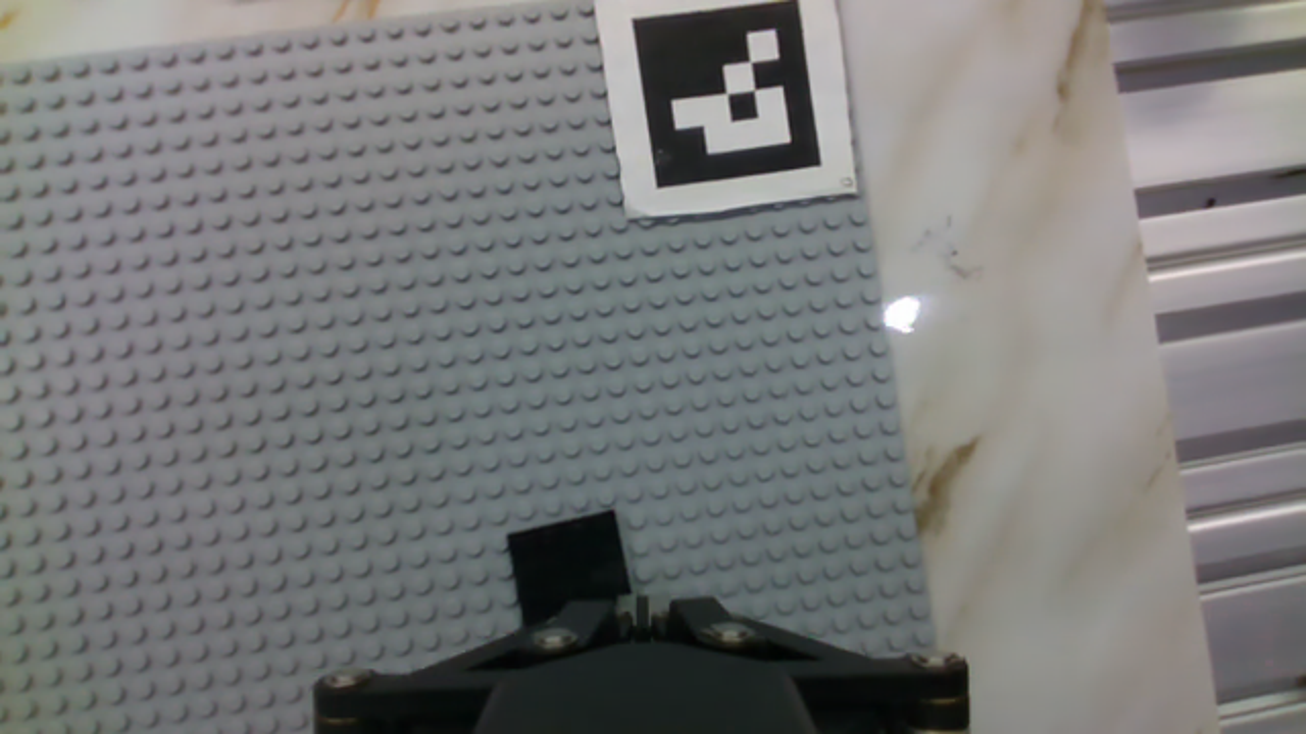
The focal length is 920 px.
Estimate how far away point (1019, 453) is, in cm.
28.5
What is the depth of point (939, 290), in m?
0.283
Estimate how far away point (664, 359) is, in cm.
27.4
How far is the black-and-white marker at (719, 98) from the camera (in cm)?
27.8
